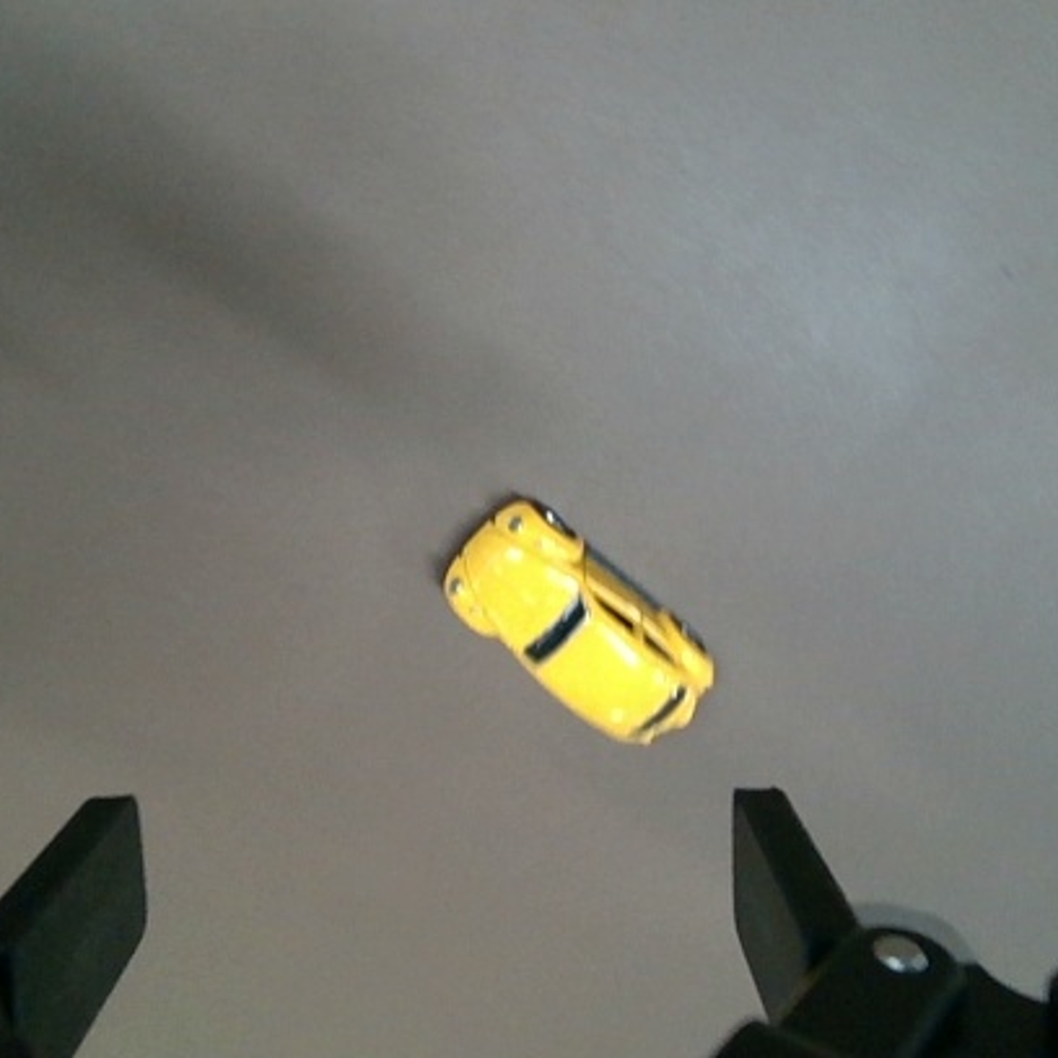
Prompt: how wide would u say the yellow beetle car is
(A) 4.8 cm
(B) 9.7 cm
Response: A

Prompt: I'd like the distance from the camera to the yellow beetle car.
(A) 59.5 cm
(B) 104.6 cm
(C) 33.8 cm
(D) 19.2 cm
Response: C

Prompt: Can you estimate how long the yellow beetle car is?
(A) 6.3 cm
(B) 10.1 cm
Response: B

